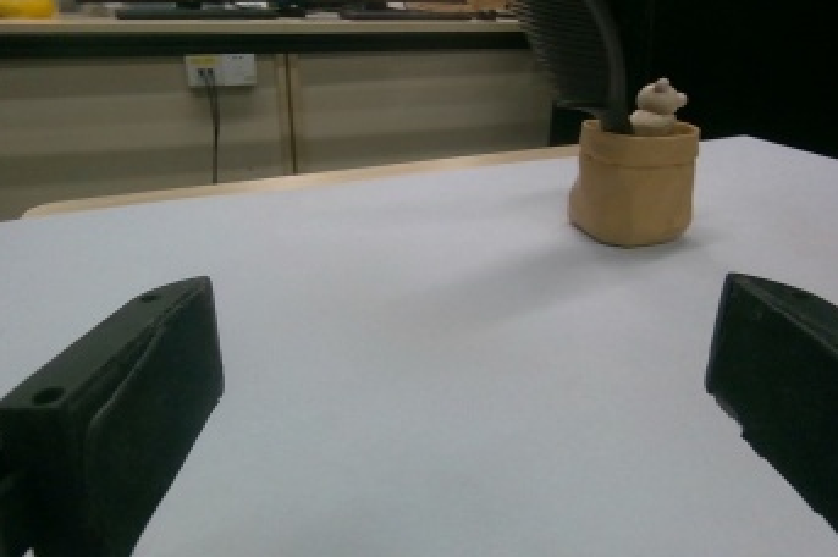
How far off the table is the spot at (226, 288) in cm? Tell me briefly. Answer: It's 0.0 centimeters up.
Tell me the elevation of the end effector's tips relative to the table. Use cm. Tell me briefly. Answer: The tips are 10.1 centimeters up.
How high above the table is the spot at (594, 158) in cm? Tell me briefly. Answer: Its height is 5.8 centimeters.
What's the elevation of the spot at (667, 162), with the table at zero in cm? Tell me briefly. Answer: It's 6.1 centimeters up.
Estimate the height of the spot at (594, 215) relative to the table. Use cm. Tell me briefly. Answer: Its height is 2.0 centimeters.
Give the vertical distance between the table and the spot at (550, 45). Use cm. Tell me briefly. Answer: It's 13.0 centimeters up.
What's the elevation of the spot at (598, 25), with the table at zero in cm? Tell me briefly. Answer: Its height is 14.3 centimeters.
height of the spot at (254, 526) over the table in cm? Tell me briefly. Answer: Its height is 0.0 centimeters.
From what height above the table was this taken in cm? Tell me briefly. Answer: The camera is at 16.1 centimeters.
